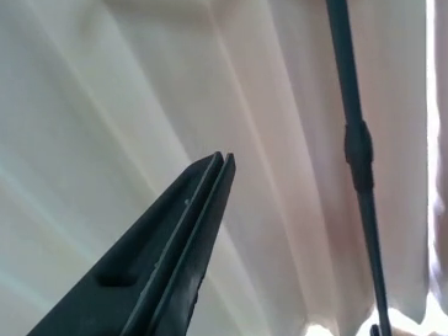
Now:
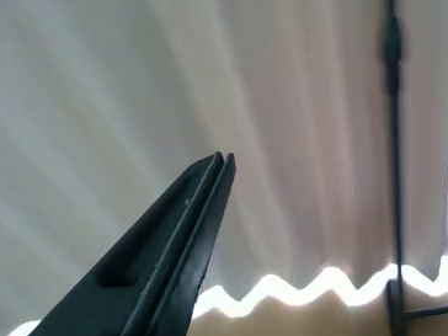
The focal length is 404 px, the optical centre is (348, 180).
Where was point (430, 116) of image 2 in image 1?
[398, 181]
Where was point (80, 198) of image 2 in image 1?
[32, 309]
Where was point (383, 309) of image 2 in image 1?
out of view
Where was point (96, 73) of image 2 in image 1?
[32, 189]
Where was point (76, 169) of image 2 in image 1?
[24, 282]
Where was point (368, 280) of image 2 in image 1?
[356, 333]
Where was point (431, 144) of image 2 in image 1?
[403, 205]
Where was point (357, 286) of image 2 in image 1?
out of view
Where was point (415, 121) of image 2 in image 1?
[384, 186]
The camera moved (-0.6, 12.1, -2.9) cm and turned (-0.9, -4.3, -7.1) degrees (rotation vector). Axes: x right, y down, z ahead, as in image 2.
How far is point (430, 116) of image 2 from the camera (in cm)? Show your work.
Same point in image 1: (398, 181)
Lens distortion: small
Corrected for the turn = (398, 181) rotated by (0.9, 4.3, 7.1) degrees = (429, 183)
Disparity in y = 183 - 116 = 67 px
Pixels from centre = 183 - 180 = 3 px
Depth = (focal length × move down - pixels from centre × move ahead) / disparity = (404 × 12.1 - 3 × (-2.9)) / 67 = (4888.4 - (-8.7)) / 67 = 4897.1 / 67 = 73.1 cm
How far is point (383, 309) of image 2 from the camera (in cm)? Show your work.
Same point in image 1: out of view, so can't triangulate
Depth ≈ 112.4 cm
